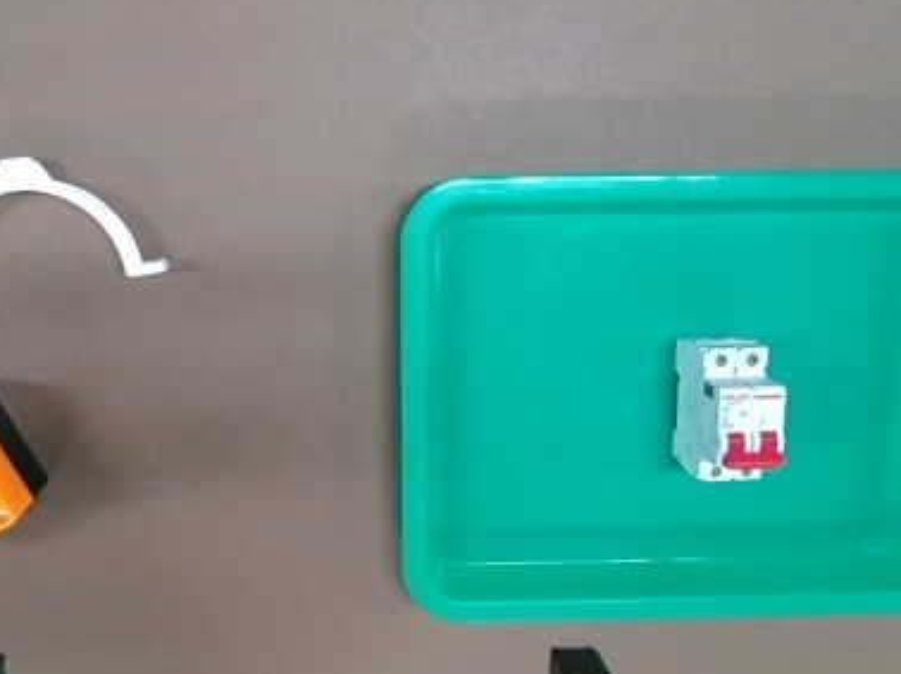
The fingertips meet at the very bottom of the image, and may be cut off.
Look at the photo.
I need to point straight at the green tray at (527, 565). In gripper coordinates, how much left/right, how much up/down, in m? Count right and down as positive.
(0.131, 0.131)
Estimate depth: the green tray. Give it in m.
0.571
